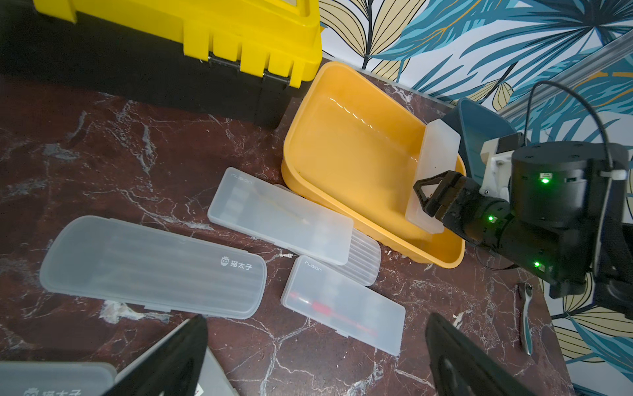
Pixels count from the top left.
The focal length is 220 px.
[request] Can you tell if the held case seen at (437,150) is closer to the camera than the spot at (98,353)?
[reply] No.
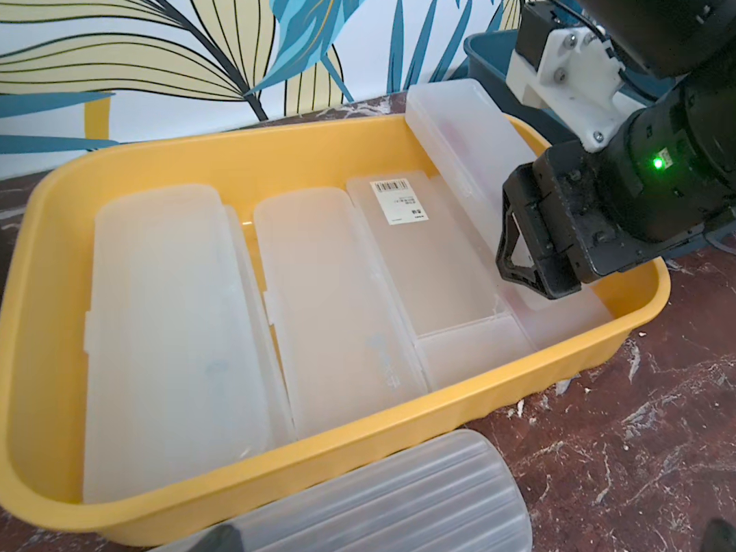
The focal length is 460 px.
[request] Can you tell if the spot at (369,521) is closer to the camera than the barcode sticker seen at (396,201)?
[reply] Yes.
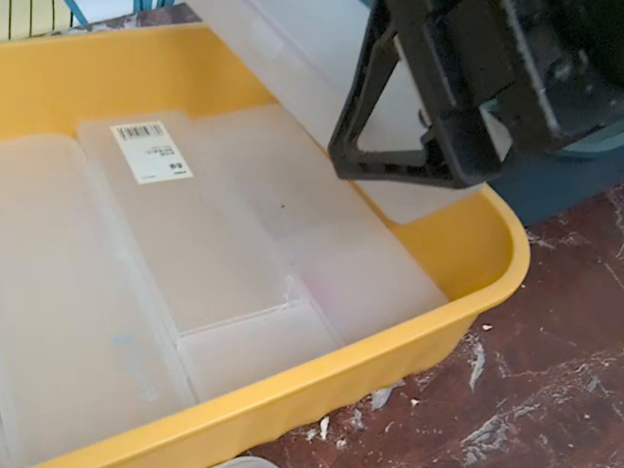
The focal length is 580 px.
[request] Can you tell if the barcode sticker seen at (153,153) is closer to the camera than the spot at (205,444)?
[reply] No.
